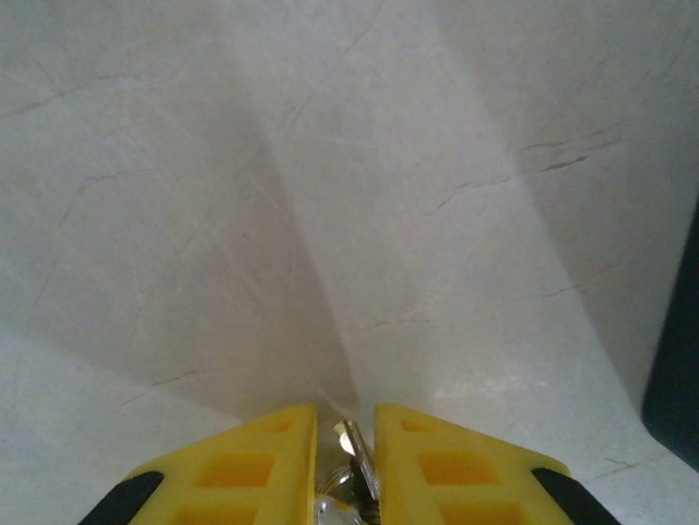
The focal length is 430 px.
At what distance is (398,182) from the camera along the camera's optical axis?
0.274 feet

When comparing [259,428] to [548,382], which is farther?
[548,382]

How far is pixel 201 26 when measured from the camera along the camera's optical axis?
7.3cm

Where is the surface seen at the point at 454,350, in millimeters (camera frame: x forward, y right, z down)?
(94, 25, 19)

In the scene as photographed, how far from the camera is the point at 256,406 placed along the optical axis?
92 mm

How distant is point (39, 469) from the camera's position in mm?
90

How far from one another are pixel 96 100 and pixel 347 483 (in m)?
0.093

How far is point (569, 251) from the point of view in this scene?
9.1 cm

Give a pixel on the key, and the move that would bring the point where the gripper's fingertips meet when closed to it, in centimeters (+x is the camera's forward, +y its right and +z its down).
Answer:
[352, 448], offset (0.2, 0.1, 0.6)

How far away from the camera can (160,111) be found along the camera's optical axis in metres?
0.075

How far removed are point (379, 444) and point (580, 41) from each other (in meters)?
0.087

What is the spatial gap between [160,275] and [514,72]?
0.078 metres

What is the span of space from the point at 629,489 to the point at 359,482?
73 mm

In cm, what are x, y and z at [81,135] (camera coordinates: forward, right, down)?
(7.5, -4.6, -2.3)

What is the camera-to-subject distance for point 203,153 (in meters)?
0.078

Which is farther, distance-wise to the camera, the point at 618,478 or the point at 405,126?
the point at 618,478

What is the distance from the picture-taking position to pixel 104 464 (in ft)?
0.299
